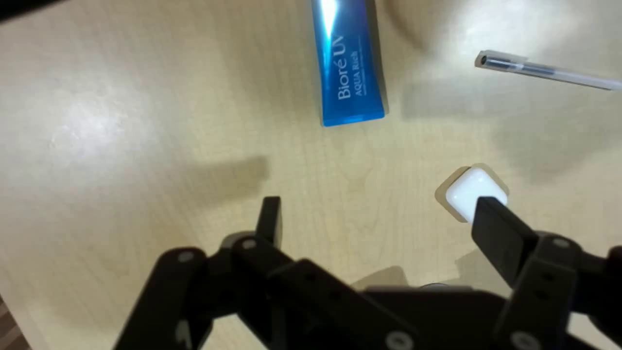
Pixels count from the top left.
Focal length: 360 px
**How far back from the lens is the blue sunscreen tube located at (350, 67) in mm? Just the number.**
290

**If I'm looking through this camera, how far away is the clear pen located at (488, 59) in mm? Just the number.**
306

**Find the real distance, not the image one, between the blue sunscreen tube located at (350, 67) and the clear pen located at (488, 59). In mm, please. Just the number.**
122

